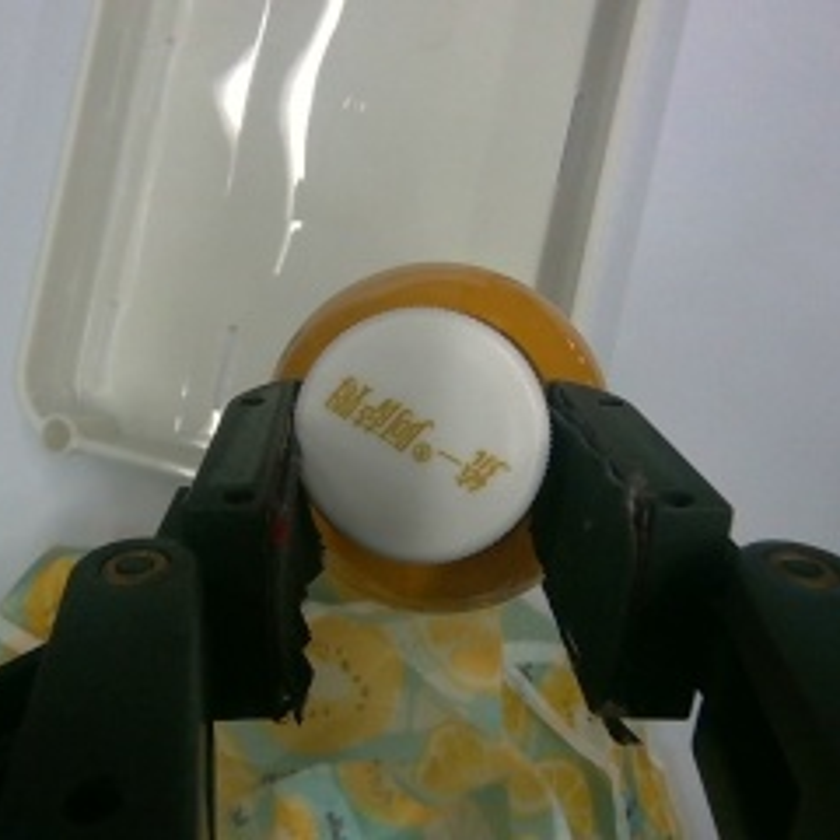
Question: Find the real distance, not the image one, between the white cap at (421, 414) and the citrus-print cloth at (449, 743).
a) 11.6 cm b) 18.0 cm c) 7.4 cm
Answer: b)

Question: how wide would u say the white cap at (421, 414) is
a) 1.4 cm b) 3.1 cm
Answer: b)

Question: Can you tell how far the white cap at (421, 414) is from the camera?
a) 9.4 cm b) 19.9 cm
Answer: a)

